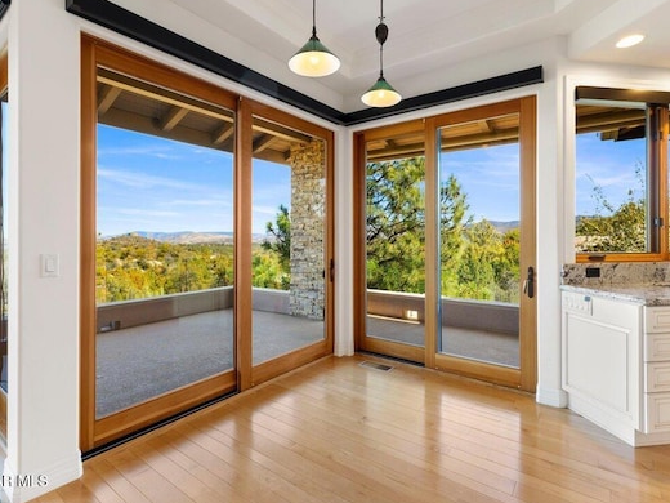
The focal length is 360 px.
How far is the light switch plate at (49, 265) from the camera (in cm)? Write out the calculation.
Endpoints: (49, 253), (49, 277)
Actual size ≈ 13.3 cm
Size in the image = 277 − 253 = 24 px
Depth = focal length × actual size / size in the image = 360 × 13.3 / 24 = 199.5 cm
